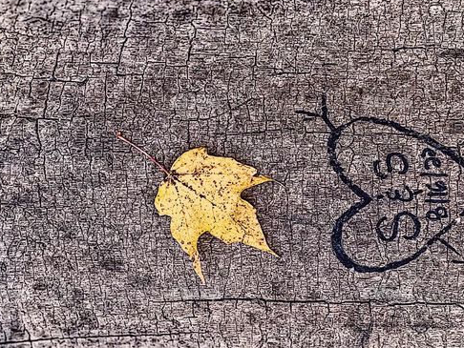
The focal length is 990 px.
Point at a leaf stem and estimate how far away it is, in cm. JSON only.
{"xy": [144, 153], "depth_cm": 54.5}
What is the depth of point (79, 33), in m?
0.564
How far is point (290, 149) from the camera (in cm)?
54.3
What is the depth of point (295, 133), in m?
0.544
